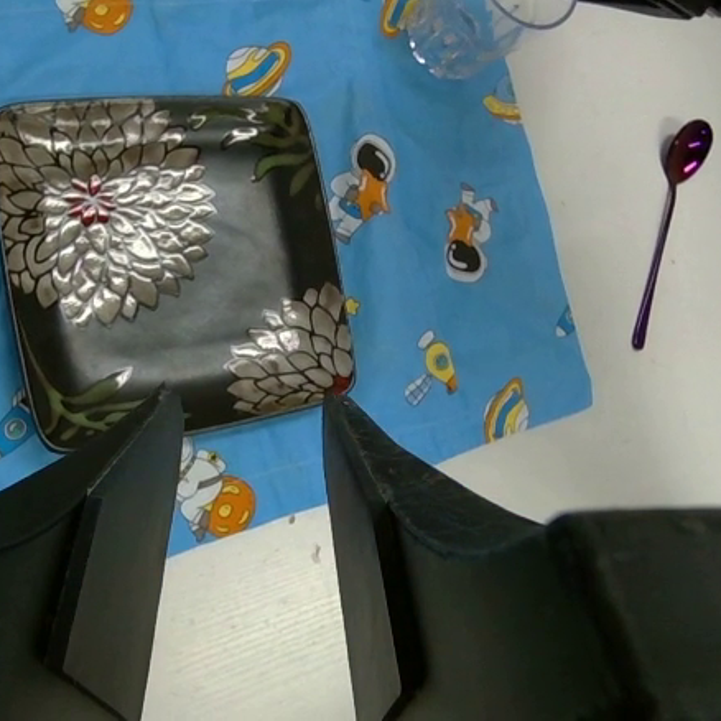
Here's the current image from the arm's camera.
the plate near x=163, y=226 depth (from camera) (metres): 0.380
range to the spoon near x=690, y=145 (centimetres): 53.7
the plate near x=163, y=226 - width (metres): 0.190
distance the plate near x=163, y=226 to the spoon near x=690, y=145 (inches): 17.9
